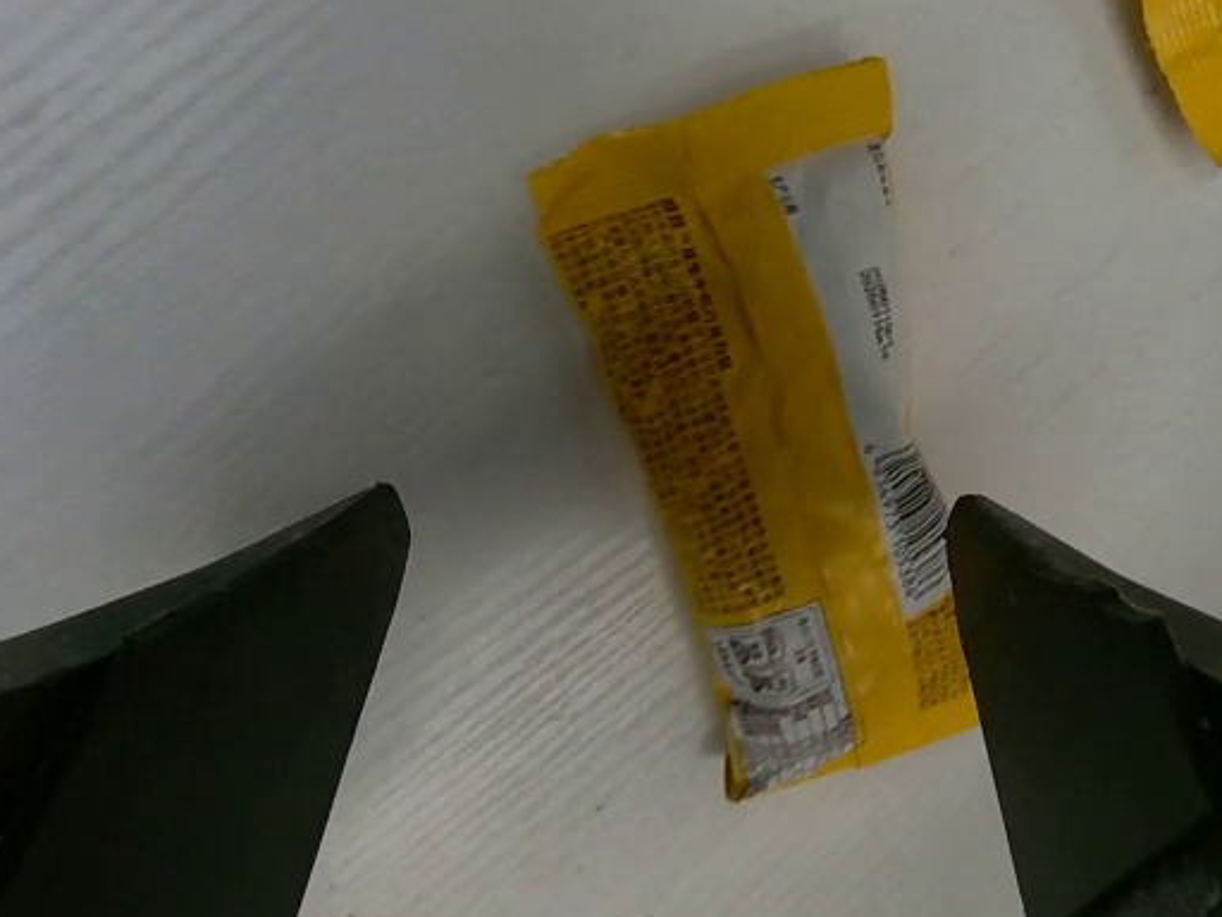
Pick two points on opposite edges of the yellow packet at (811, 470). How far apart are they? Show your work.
Physical span: about 12.4 cm
Opposite edges: (701, 114), (898, 750)
Span in the image = sqrt((898 - 701)^2 + (750 - 114)^2) = 666 px
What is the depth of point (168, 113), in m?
0.137
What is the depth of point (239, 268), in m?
0.144
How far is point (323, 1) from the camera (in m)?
0.140
